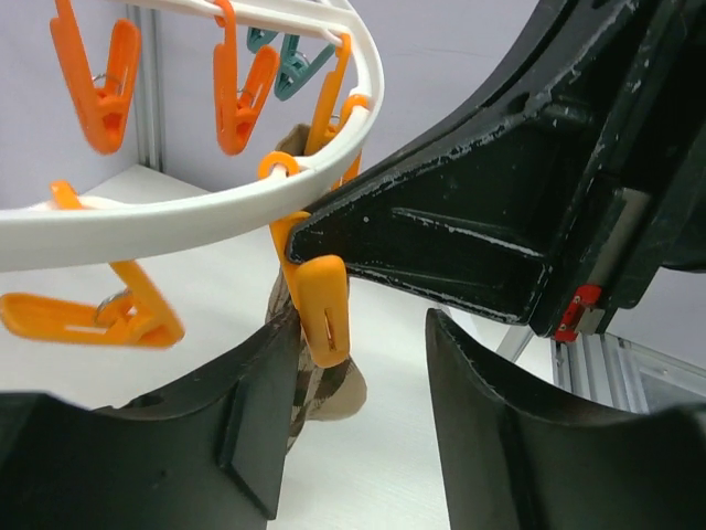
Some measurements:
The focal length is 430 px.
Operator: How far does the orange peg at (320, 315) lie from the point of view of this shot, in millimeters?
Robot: Looks like 129 mm.
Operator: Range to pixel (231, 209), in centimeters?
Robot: 11.4 cm.
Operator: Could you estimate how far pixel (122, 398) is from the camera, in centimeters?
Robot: Roughly 40.7 cm from the viewpoint.
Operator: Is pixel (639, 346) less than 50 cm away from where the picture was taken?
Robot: no
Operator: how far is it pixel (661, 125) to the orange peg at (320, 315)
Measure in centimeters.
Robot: Roughly 10.1 cm in a straight line.
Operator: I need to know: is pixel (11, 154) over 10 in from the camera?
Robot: yes
